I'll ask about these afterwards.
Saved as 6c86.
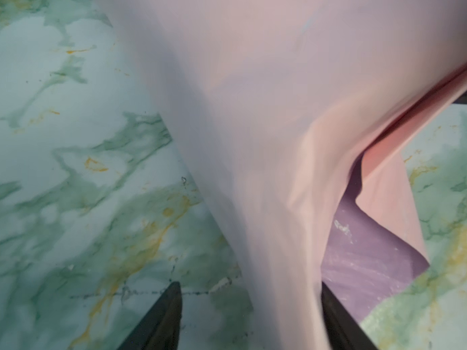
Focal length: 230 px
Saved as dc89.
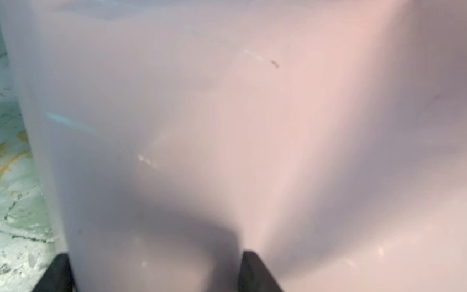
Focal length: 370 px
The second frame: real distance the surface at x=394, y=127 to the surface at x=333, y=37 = 1.1 inches
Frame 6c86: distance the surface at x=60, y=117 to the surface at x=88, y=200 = 1.9 inches
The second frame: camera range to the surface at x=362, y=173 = 4.7 inches
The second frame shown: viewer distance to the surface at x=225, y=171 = 4.2 inches
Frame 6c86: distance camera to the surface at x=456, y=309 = 4.6 inches
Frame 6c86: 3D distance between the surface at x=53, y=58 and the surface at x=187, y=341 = 6.5 inches
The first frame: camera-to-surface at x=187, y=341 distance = 4.1 inches
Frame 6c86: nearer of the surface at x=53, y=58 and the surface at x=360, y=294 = The surface at x=360, y=294
